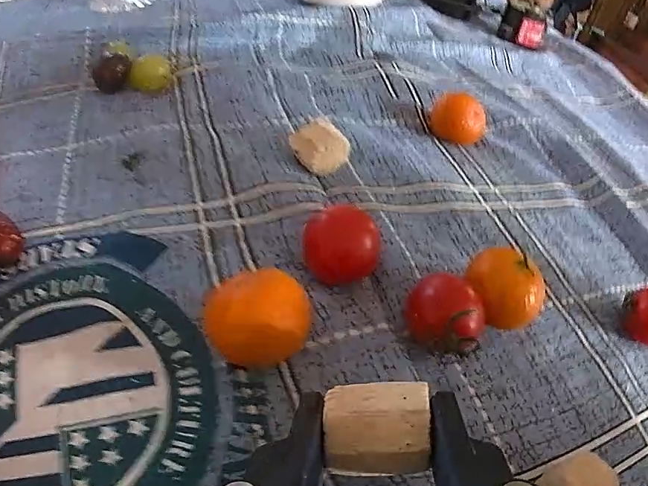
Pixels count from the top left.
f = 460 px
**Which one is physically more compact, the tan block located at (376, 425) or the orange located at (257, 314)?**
tan block

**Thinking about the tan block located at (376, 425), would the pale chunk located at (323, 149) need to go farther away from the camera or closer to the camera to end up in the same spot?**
closer

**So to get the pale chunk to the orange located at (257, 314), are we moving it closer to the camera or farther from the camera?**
closer

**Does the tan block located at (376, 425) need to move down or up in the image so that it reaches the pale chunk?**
up

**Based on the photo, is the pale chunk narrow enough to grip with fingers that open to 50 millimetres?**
Yep.

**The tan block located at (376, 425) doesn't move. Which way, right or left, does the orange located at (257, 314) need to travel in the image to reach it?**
right

